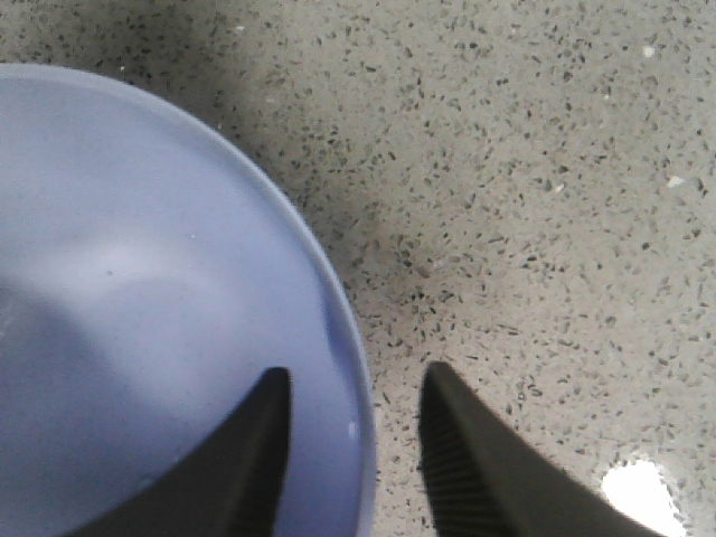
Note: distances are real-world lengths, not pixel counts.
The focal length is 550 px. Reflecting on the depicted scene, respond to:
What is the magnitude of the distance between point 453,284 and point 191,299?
0.083 meters

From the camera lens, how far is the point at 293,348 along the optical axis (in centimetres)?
15.6

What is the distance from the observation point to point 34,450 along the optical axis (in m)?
0.170

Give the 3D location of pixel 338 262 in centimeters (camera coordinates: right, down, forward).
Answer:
(-0.8, 0.2, 17.9)

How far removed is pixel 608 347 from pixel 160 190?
0.464 ft

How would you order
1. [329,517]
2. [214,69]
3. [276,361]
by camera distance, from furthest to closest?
1. [214,69]
2. [276,361]
3. [329,517]

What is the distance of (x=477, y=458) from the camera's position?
0.079m

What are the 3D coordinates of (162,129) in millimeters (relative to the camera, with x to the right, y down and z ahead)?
(-48, -30, 131)

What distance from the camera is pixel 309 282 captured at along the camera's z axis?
0.150 m

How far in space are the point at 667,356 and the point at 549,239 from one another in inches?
1.95

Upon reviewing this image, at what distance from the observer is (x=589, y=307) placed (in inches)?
6.75

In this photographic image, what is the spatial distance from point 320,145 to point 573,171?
8.1 centimetres

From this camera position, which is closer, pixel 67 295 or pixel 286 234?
pixel 286 234

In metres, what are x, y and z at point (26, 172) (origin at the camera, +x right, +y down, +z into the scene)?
(-0.092, -0.023, 0.151)

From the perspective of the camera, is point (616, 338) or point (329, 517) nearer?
point (329, 517)

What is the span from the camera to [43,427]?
171 millimetres

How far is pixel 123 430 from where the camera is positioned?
0.170 meters

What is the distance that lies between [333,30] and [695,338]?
14.9 centimetres

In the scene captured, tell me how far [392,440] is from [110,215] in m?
0.111

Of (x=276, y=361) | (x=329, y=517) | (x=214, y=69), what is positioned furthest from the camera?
(x=214, y=69)

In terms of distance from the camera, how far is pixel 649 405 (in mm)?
169

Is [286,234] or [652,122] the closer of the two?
[286,234]

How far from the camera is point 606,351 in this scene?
0.171m
